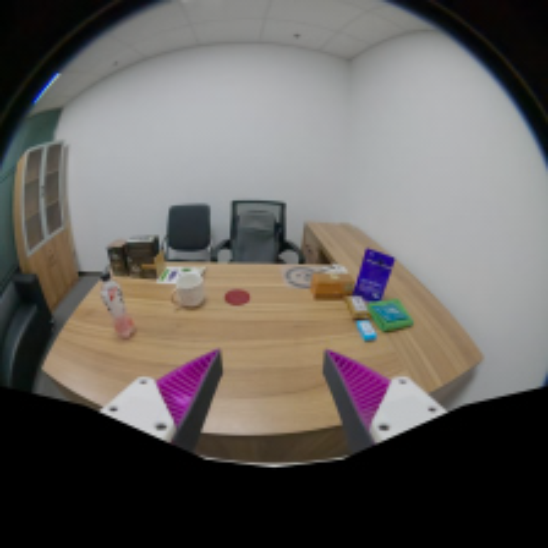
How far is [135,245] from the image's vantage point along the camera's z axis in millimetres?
718

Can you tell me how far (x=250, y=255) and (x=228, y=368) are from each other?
1.089 metres

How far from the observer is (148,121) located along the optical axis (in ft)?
4.346

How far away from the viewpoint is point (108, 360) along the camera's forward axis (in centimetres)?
41.5

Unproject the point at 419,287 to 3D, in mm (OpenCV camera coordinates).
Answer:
(737, 72, 903)

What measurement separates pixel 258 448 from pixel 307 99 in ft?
7.658

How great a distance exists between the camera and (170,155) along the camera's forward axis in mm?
1561

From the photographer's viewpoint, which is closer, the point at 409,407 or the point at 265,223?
the point at 409,407

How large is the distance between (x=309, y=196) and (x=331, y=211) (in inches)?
10.94

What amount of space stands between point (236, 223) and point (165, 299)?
3.213ft

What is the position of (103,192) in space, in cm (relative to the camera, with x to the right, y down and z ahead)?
(-178.6, -85.1, 155.8)

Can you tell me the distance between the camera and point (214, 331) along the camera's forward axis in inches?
23.29

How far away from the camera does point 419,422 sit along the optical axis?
54mm

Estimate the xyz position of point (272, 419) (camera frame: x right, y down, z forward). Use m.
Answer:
(-0.003, 0.306, 0.371)

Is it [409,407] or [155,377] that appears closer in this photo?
[409,407]

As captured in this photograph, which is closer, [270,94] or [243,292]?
[243,292]

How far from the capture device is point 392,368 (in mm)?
494

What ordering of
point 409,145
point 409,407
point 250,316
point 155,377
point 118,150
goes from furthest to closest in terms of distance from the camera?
point 118,150 → point 409,145 → point 250,316 → point 155,377 → point 409,407

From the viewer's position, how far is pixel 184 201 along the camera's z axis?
1.806 m

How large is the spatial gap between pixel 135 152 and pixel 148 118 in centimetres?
36.6

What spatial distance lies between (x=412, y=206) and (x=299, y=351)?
3.518 ft

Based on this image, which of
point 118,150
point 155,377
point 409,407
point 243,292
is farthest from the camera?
point 118,150

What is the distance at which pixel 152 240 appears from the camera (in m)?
0.730
